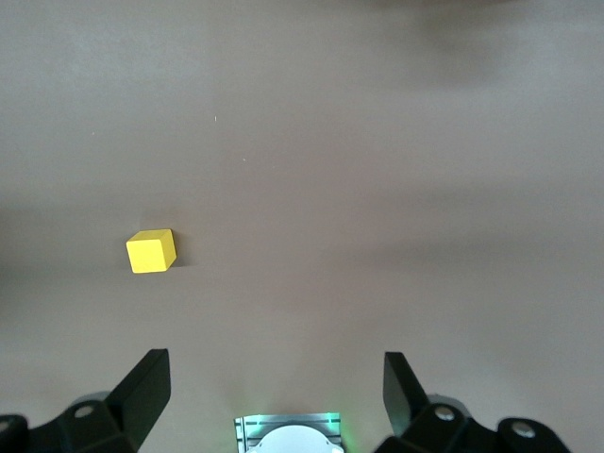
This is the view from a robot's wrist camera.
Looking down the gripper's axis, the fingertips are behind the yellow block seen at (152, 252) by 13.5 inches.
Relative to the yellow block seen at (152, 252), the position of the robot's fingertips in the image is lower.
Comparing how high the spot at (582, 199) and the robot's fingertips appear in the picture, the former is higher.
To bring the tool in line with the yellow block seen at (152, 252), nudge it left.
